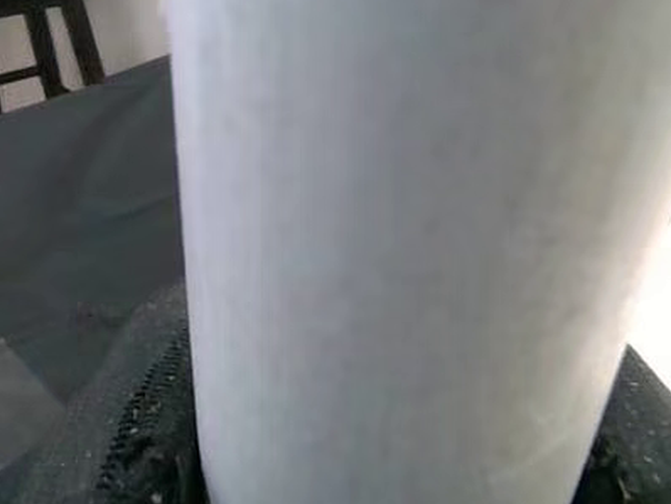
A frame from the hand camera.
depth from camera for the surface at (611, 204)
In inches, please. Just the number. 2.0
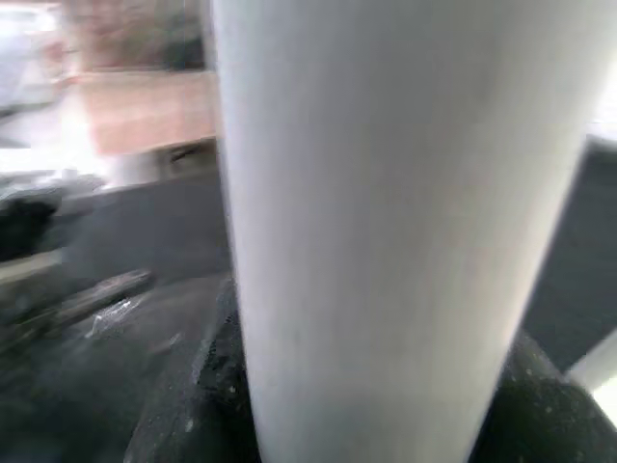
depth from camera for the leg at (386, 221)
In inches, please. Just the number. 1.8
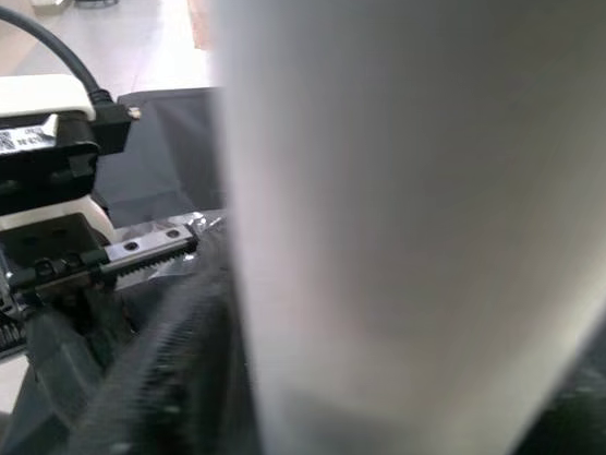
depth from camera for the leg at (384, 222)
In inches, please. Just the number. 2.0
